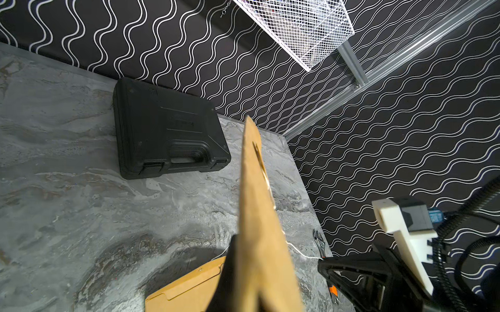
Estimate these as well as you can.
Operator: How wide must the gripper open to fit around the black tool case, in m? A rough figure will do. Number only.
Robot: 0.22
Operator: Tell me the distance from the viewpoint to the black tool case. (in m) A rough figure will do. Number only.
Robot: 0.35
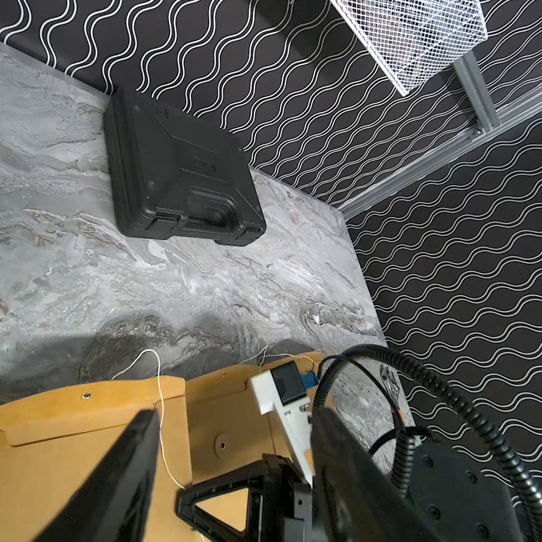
Operator: How wide must the gripper open to fit around the tool case, in m? A rough figure will do. Number only.
Robot: 0.22
Operator: Tell me the distance from the viewpoint to the tool case. (in m) A rough figure will do. Number only.
Robot: 0.42
